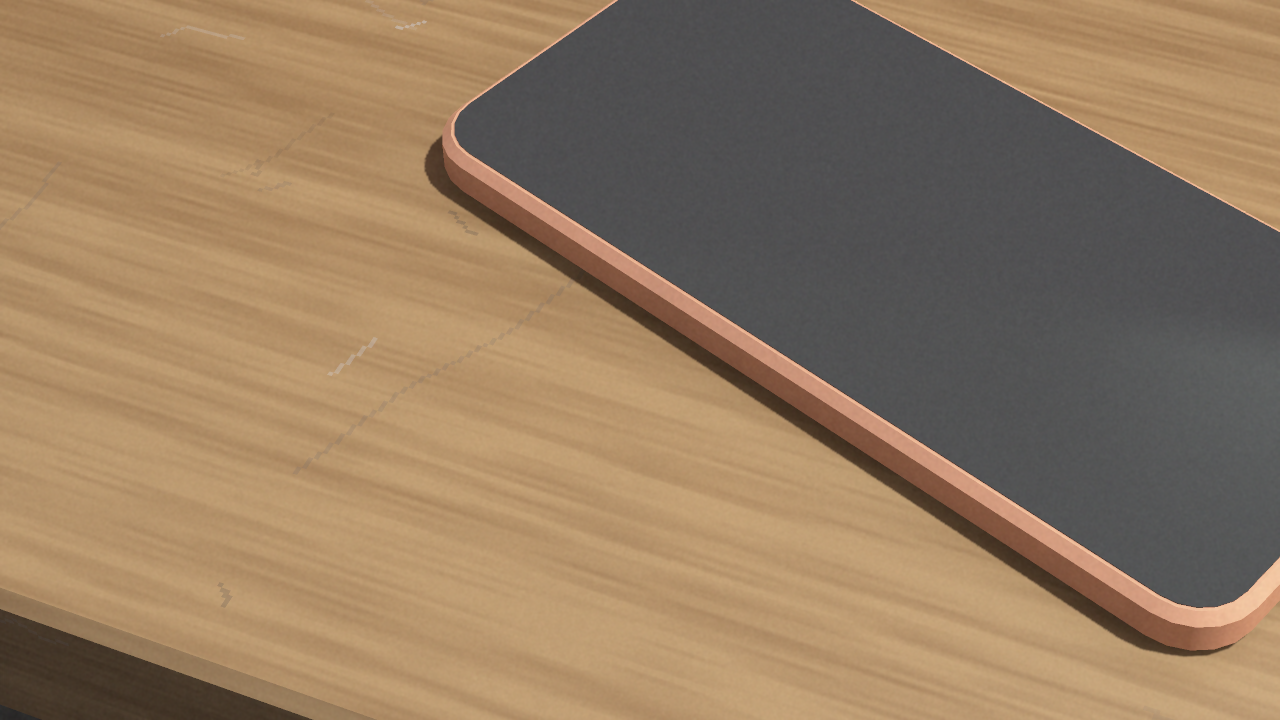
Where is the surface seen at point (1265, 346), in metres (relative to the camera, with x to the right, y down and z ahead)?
(0.089, -0.002, 0.350)

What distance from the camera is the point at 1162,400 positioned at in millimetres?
343

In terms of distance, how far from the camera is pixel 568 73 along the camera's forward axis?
393 millimetres

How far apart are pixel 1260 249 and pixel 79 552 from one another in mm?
176

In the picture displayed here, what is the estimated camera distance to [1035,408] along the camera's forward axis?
0.34 metres

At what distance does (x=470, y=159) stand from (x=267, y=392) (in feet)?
0.17

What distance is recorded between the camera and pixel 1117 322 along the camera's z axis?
35.4 centimetres

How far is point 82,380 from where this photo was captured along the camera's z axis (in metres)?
0.36

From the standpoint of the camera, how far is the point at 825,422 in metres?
0.35

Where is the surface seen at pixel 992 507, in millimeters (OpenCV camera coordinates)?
(48, 20, 333)

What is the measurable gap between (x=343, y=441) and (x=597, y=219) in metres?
0.05

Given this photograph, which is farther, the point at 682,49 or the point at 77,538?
the point at 682,49

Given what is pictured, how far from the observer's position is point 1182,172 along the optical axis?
15.23 inches

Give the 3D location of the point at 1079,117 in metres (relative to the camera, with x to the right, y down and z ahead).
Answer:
(0.071, -0.039, 0.396)

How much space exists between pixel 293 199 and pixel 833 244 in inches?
3.39

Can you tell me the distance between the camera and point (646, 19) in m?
0.40

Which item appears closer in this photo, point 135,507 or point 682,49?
point 135,507

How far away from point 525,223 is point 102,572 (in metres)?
0.09

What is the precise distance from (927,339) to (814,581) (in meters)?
0.04

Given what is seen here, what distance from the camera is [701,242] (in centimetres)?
36.7
